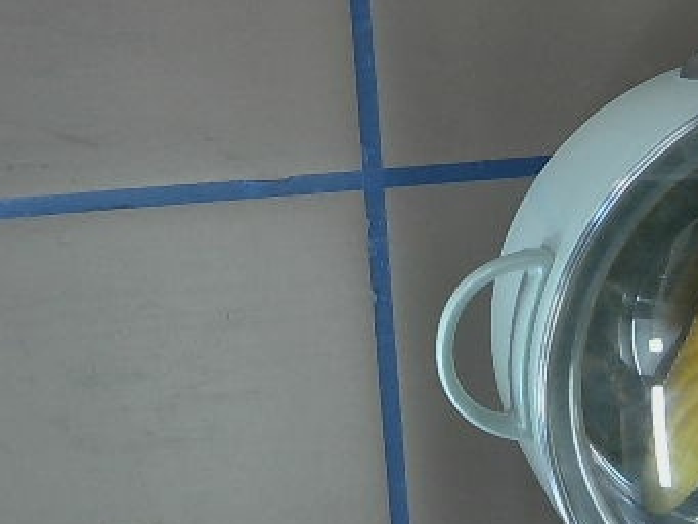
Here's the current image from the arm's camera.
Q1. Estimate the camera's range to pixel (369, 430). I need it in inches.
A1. 19.4

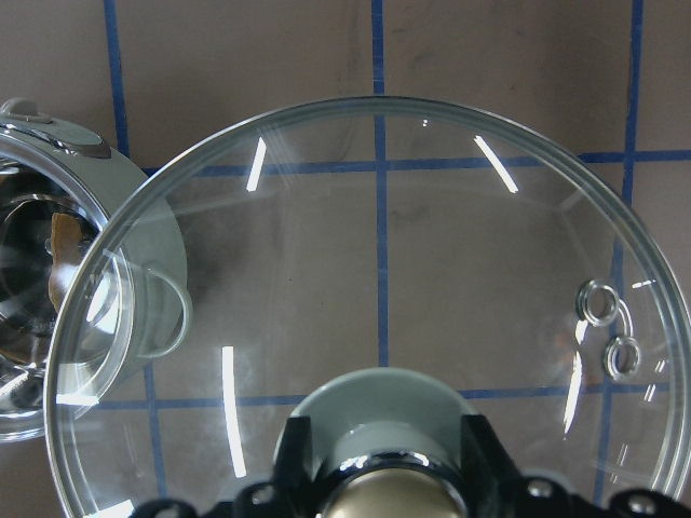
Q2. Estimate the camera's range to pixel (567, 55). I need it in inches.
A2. 18.0

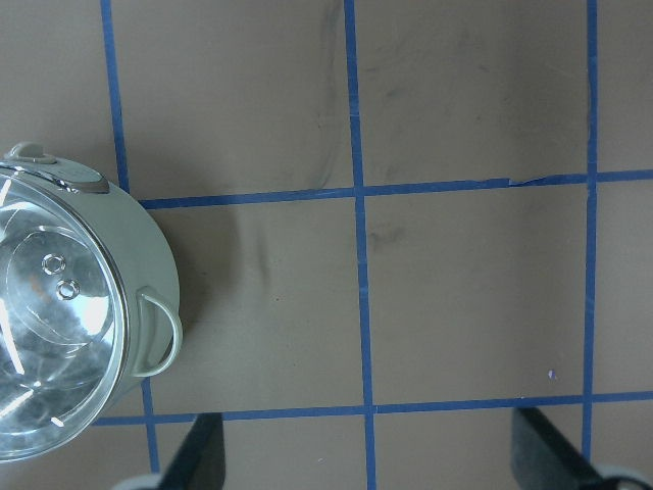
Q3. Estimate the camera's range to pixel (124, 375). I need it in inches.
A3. 14.8

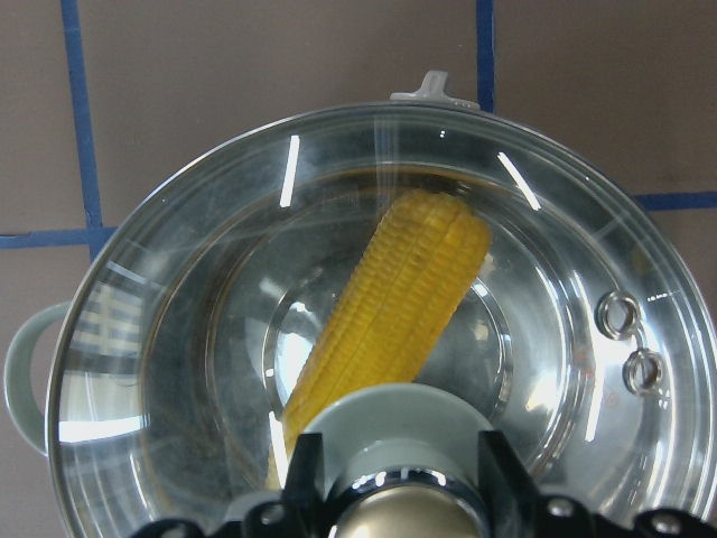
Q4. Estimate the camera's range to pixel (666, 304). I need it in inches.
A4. 7.4

